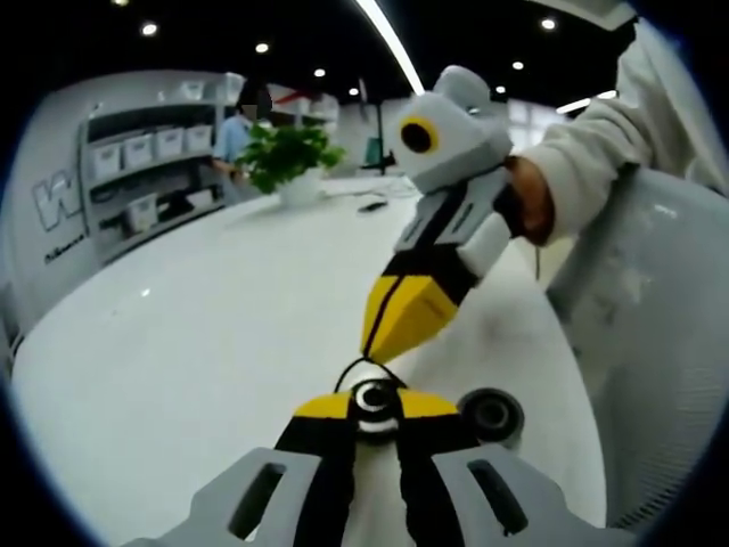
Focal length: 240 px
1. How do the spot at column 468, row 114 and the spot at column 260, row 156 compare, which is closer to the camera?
spot at column 468, row 114
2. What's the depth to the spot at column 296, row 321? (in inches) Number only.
8.5
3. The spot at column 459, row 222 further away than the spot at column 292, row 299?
no
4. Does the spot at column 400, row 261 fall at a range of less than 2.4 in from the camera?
no
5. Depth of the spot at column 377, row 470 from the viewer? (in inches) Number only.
3.8
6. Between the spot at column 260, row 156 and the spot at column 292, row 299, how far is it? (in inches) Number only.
23.7
